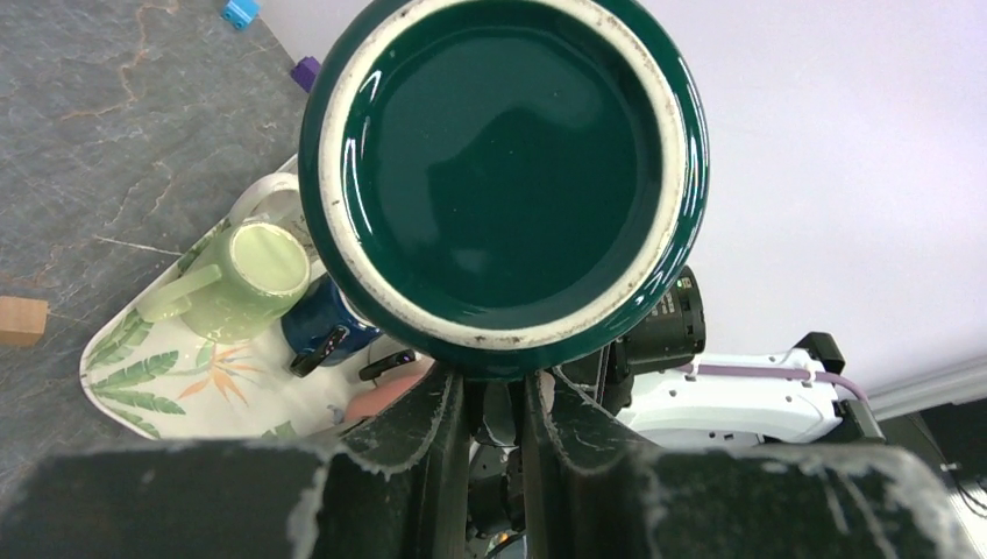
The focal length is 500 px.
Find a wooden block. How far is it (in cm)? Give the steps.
Pixel: (22, 311)
Opposite edges: (23, 298), (23, 345)
Apparent span = 345 - 298 = 47 px
Physical span ≈ 3.2 cm
Depth = focal length · physical span / apparent span = 500 · 3.2 / 47 = 34.0 cm
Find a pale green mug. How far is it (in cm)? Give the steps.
Pixel: (241, 285)
Opposite edges: (189, 326), (293, 239)
Apparent span = √((293 - 189)² + (326 - 239)²) = 136 px
Physical span ≈ 11.5 cm
Depth = focal length · physical span / apparent span = 500 · 11.5 / 136 = 42.3 cm
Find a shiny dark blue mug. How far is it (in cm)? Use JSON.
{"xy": [327, 331], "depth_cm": 48.3}
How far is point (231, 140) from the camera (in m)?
0.573
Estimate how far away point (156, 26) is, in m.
0.563
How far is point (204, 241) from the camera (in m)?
0.468
